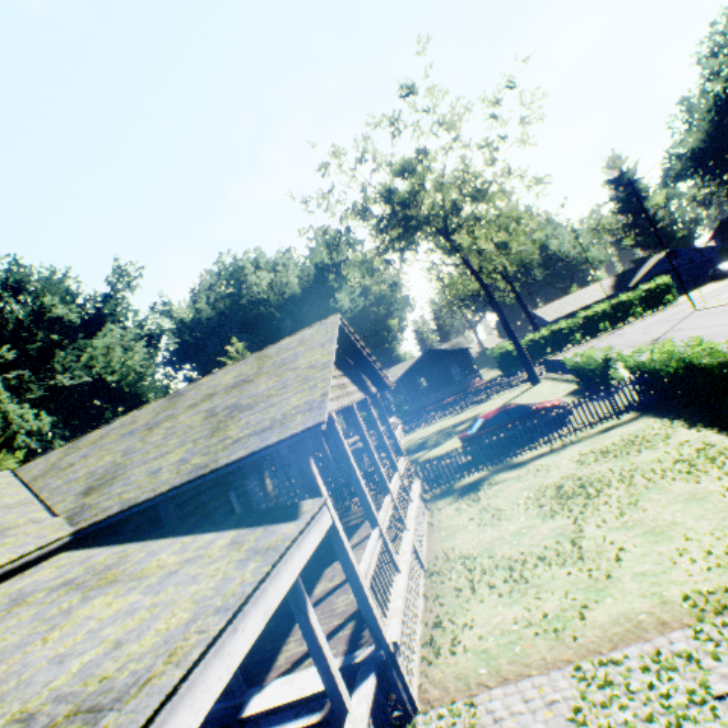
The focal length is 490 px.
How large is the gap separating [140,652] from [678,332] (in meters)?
36.3

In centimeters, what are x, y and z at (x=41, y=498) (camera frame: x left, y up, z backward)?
(663, -276, -973)

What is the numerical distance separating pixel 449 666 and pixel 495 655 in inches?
30.5

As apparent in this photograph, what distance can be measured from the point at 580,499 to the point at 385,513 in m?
5.06

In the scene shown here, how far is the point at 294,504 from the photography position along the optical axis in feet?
22.6

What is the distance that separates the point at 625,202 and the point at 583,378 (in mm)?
66777

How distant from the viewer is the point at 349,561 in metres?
7.26

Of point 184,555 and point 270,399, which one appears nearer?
point 184,555

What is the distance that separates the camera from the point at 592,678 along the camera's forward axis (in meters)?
6.46

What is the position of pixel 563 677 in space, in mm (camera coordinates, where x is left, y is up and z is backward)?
(-2688, -4250, -6732)

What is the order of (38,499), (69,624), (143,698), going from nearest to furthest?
(143,698)
(69,624)
(38,499)

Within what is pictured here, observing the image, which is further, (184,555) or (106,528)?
(106,528)

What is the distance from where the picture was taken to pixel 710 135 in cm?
7417

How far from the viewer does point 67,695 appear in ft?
9.80

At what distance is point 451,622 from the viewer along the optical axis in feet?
30.1

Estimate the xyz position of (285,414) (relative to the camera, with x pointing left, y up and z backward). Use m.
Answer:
(1.24, -0.80, -7.56)

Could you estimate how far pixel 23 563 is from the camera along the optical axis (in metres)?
6.92

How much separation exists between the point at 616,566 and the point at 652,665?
8.69 feet

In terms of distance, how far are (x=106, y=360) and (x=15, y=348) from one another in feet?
31.5

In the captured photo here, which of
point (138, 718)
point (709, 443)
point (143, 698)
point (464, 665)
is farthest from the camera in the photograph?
point (709, 443)

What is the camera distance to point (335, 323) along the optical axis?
11544 mm

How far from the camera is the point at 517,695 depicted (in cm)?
675

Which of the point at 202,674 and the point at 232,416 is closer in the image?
the point at 202,674
